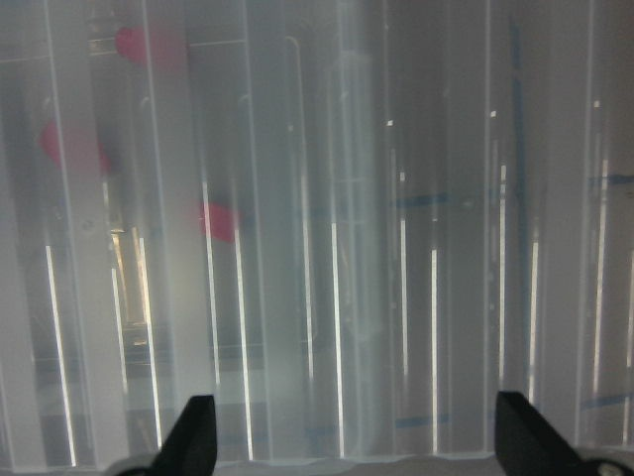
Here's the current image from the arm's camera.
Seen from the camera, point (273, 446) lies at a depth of 32.9 centimeters.
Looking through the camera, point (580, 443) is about 32.9 centimeters away.
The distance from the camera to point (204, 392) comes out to 32.7 centimeters.
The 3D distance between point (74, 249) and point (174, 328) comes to 8.9 centimeters.
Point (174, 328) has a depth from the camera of 32.5 centimeters.
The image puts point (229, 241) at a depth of 31.9 centimeters.
